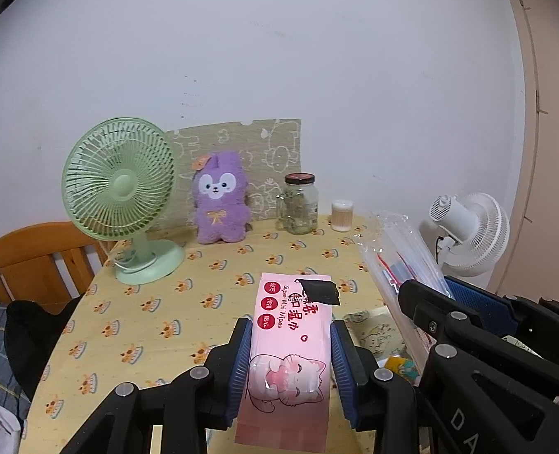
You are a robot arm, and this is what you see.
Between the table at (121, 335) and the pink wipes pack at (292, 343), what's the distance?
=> The real-world distance between the table at (121, 335) and the pink wipes pack at (292, 343) is approximately 35.7 cm.
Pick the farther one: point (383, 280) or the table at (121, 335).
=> In terms of distance to the camera, between point (383, 280) and the table at (121, 335) the larger belongs to the table at (121, 335).
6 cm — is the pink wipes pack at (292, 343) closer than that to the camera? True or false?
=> False.
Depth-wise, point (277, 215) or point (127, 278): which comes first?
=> Of point (277, 215) and point (127, 278), the one in front from the camera's view is point (127, 278).
